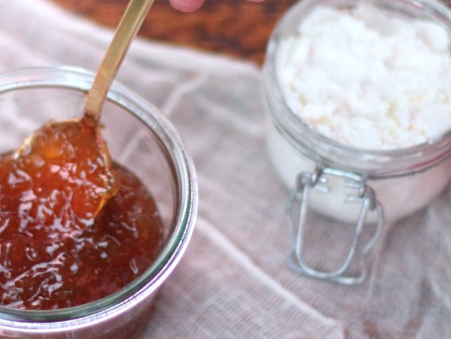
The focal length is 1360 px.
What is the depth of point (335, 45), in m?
0.51
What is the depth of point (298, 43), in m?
0.51
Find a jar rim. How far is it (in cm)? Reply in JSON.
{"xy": [42, 315], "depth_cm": 42.5}
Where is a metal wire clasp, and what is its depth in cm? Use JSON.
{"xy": [355, 245], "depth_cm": 49.4}
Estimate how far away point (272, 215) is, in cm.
51.1
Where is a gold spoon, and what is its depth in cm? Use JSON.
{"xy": [83, 137], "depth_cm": 48.4}
